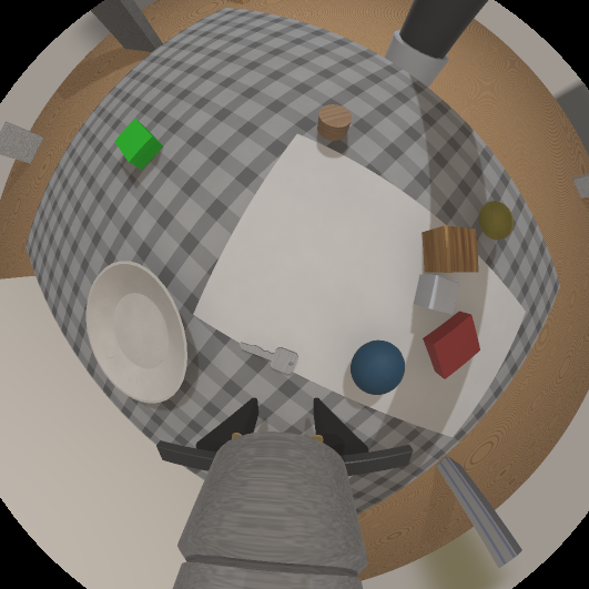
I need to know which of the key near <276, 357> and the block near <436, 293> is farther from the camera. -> Looks like the key.
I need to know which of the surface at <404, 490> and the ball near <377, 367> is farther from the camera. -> Looks like the surface at <404, 490>.
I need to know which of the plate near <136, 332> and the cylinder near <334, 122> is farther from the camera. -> Looks like the plate.
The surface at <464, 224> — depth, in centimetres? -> About 18 cm from the camera.
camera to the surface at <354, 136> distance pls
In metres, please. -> The depth is 0.18 m.
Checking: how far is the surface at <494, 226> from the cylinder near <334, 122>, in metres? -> Looks like 0.18 m.
